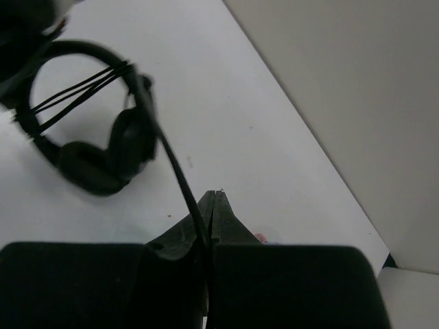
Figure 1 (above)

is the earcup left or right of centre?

left

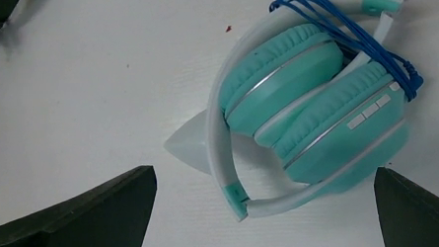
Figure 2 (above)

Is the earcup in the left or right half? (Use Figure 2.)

right

